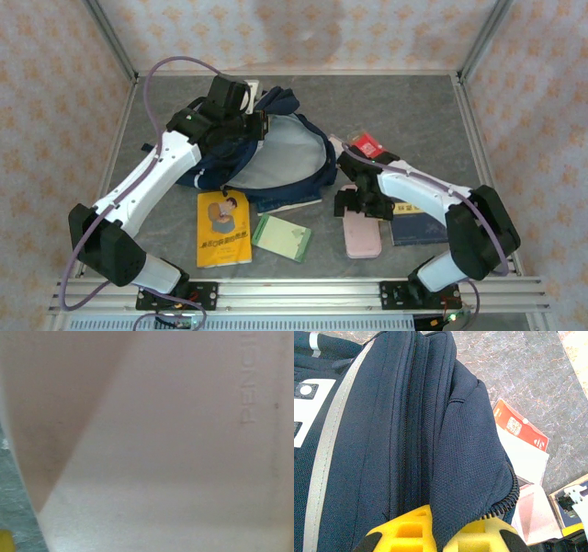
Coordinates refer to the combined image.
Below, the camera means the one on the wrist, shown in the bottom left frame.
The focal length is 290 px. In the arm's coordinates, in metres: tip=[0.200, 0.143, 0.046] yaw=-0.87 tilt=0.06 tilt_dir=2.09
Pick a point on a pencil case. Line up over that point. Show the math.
Pencil case: pixel (154, 410)
Spot straight below the gripper: (159, 533)
Gap right in the image ≈ -0.001 m
Gap up in the image ≈ 0.044 m
Image right, in the arm's axes = (cos(yaw), sin(yaw)) = (cos(-0.87), sin(-0.87)) = (0.645, -0.764)
Image up, in the arm's axes = (-sin(yaw), cos(yaw)) = (0.764, 0.645)
Move = gap right · image right + gap up · image up = -0.001 · (0.645, -0.764) + 0.044 · (0.764, 0.645) = (0.033, 0.029) m
New position = tip + move = (0.200, 0.143) + (0.033, 0.029) = (0.233, 0.172) m
Length of the move = √(0.033² + 0.029²) = 0.044 m
Lined up to begin with (within 0.02 m)? 0.044 ≥ 0.02, so no
